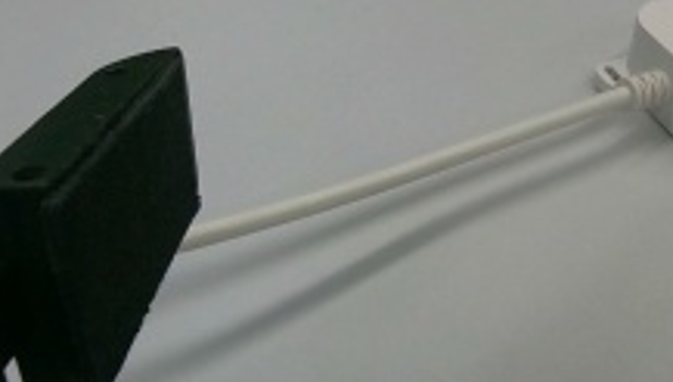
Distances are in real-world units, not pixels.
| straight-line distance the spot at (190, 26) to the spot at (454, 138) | 167 mm |
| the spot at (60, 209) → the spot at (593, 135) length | 220 mm |
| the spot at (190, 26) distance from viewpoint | 355 mm |
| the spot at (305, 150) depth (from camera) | 272 mm |
